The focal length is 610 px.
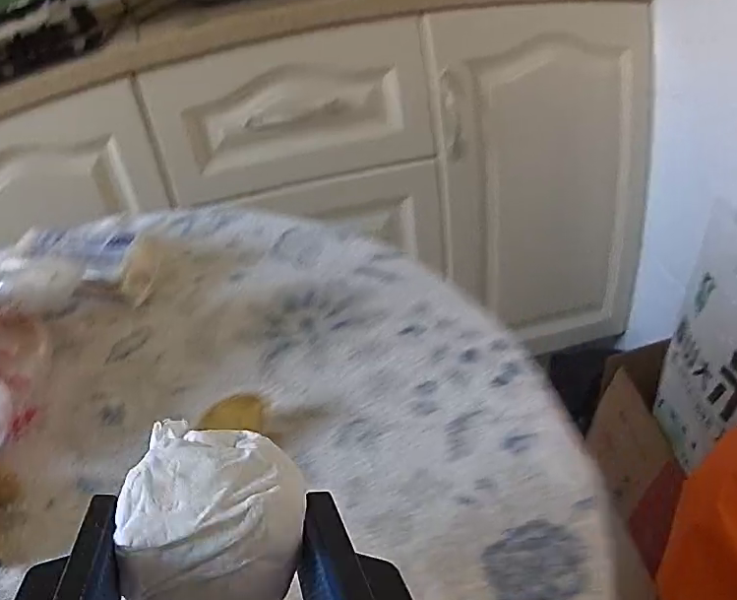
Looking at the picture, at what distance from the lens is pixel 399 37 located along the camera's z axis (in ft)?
2.50

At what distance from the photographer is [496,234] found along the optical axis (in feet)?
3.21

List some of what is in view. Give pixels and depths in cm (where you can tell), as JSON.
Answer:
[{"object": "cardboard box", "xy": [634, 437], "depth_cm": 89.4}, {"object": "white board", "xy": [732, 339]}]

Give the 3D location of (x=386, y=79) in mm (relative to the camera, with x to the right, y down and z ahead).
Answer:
(36, -297, 791)

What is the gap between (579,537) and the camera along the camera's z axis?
19.6 centimetres

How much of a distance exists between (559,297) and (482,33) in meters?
0.50

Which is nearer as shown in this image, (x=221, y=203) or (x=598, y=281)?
(x=221, y=203)

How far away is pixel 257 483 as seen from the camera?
0.10 metres

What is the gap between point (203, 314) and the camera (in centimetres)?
32.6

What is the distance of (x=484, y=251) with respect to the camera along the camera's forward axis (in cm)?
98.9

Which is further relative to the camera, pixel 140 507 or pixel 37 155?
pixel 37 155

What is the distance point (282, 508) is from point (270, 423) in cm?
15.7

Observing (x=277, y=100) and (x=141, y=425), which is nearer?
(x=141, y=425)

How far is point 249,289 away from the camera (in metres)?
0.34

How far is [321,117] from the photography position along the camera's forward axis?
2.625 ft

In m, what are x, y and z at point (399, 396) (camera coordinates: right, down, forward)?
(0.014, 0.041, 0.262)

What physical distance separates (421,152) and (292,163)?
0.615 feet

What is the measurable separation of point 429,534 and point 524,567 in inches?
1.46
